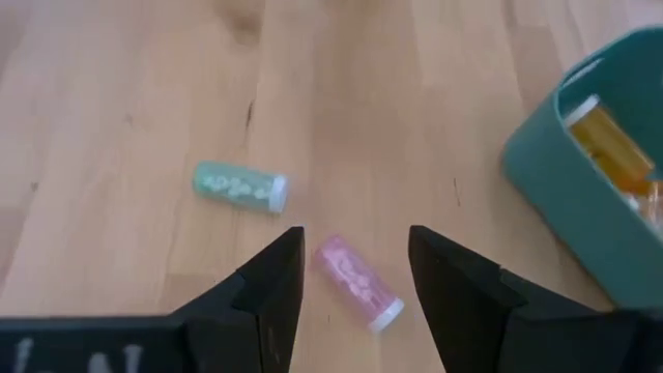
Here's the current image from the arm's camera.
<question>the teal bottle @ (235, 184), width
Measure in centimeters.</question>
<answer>2.5 cm</answer>
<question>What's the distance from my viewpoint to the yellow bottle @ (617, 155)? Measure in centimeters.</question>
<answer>24.2 cm</answer>
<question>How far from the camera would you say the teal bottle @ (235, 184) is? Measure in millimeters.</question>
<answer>222 mm</answer>
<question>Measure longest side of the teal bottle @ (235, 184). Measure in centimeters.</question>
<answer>6.3 cm</answer>
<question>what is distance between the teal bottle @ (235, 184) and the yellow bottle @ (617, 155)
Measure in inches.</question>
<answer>10.8 in</answer>
